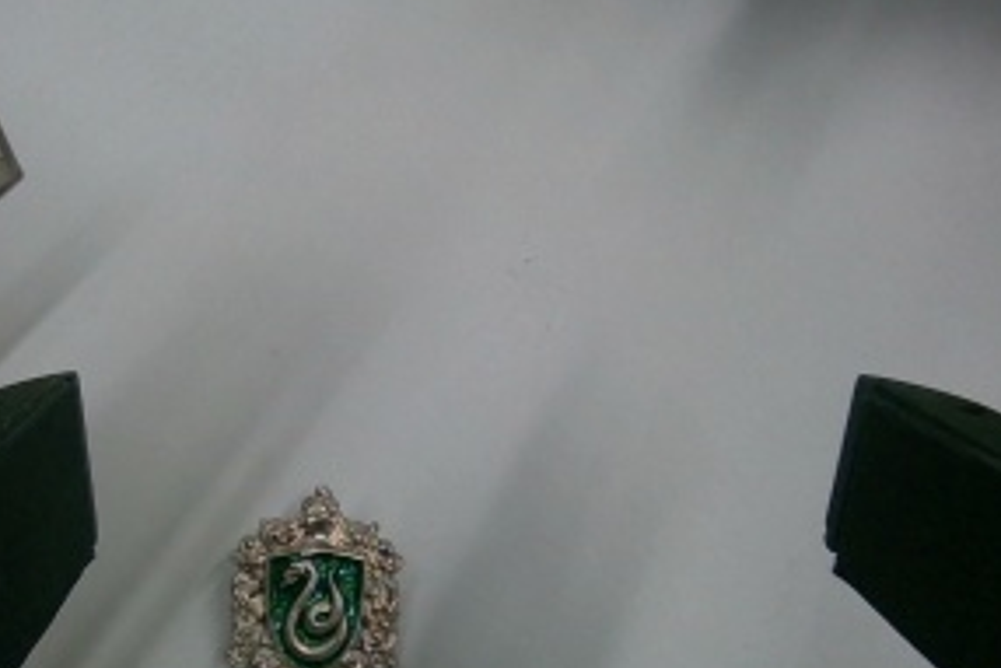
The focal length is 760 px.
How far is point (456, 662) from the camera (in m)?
0.155
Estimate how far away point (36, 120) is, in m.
0.224
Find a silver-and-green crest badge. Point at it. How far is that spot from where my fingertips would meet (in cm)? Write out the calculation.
Where the fingertips would meet: at (457, 400), depth ≈ 11.4 cm
Silver-and-green crest badge: at (316, 561), depth ≈ 15.0 cm
Forward = object depth - fingertip depth = 15.0 - 11.4 = 3.6 cm
Right of the fingertips ≈ -2.5 cm
Down from the fingertips ≈ 3.4 cm
Straight-line distance = sqrt(forward^2 + right^2 + down^2) = sqrt(3.6^2 + (-2.5)^2 + 3.4^2) = 5.5 cm
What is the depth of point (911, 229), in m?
0.227
